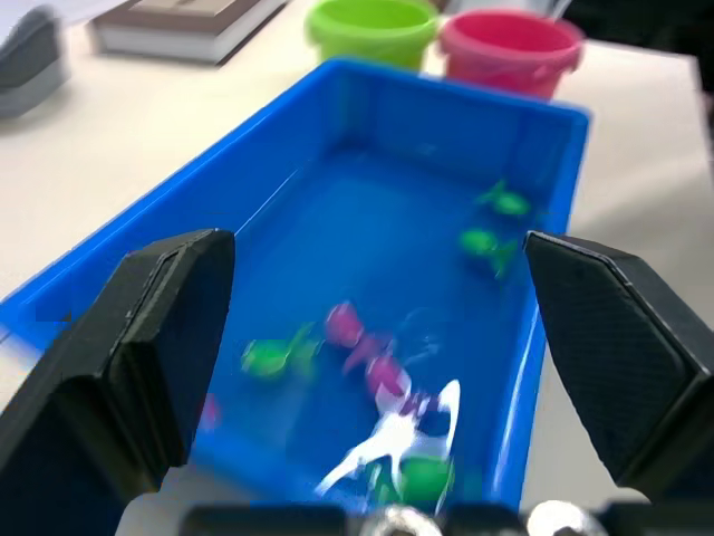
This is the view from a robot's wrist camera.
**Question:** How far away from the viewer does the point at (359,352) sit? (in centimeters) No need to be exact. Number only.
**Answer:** 23

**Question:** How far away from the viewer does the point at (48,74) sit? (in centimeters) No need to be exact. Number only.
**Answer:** 46

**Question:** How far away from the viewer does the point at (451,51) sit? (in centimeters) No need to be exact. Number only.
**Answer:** 35

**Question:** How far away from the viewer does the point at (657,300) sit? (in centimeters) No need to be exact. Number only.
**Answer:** 6

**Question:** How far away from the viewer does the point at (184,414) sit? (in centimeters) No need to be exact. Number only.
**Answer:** 7

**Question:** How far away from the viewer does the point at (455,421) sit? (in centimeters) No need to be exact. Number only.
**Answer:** 20

